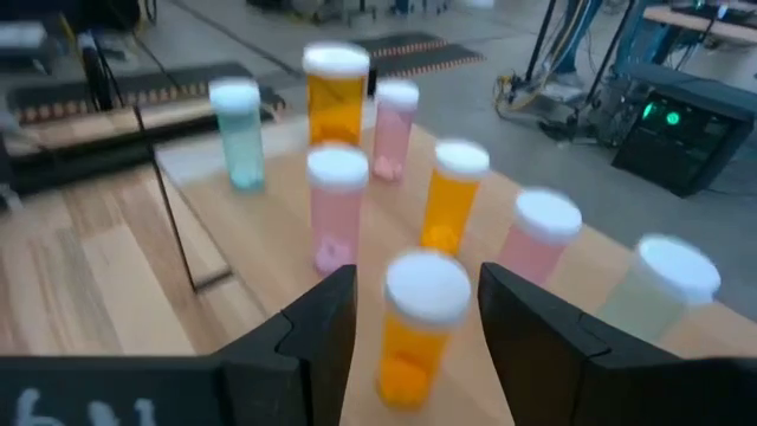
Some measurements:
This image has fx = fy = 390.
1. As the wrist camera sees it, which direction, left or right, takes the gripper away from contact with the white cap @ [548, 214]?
Left.
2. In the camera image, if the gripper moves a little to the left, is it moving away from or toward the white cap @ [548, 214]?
Away from.
